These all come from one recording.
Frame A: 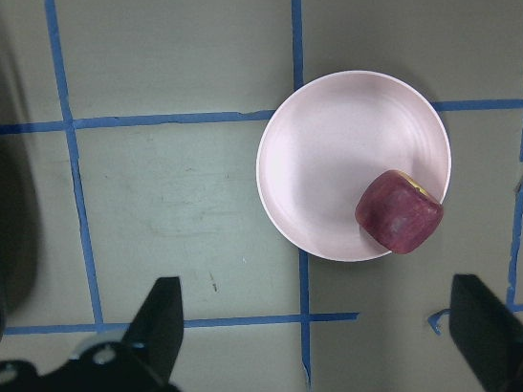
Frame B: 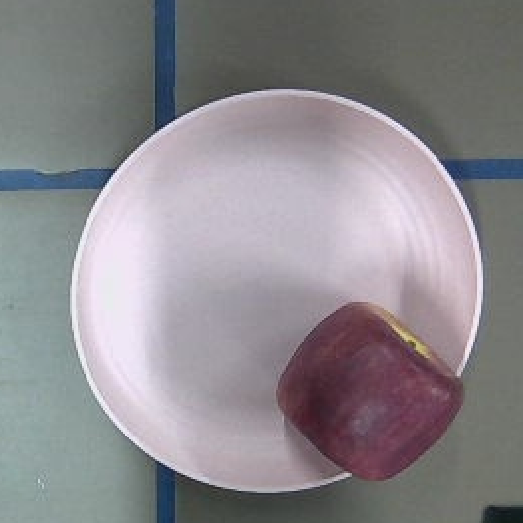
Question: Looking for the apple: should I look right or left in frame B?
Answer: right

